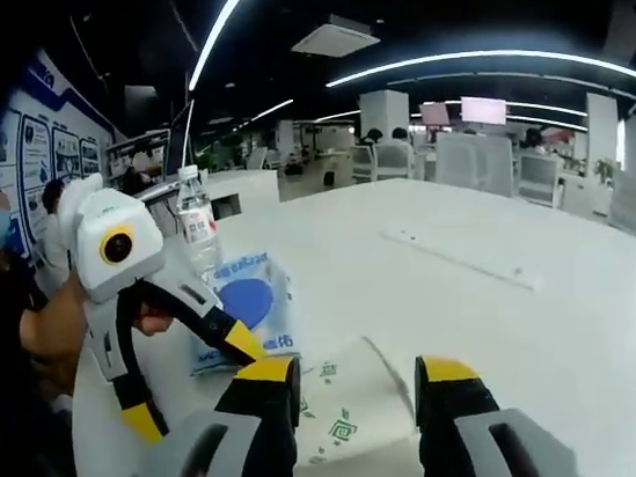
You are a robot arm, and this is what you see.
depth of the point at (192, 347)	8.2 in
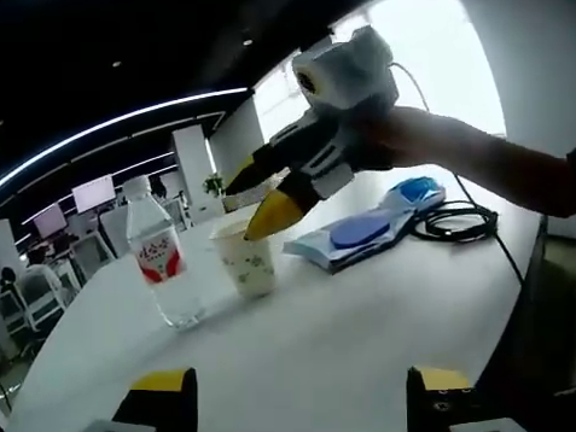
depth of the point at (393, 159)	8.9 in
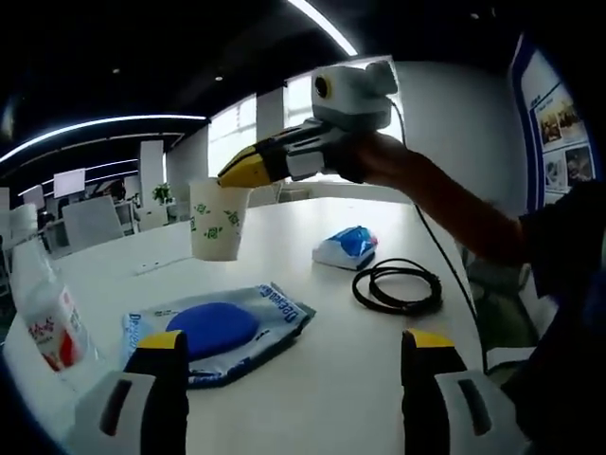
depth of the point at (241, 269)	14.6 in
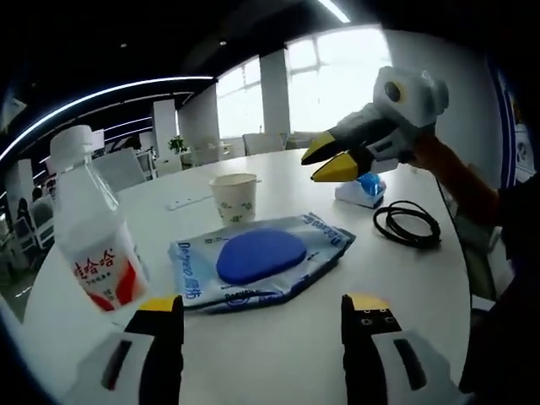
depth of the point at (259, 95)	119.4 in
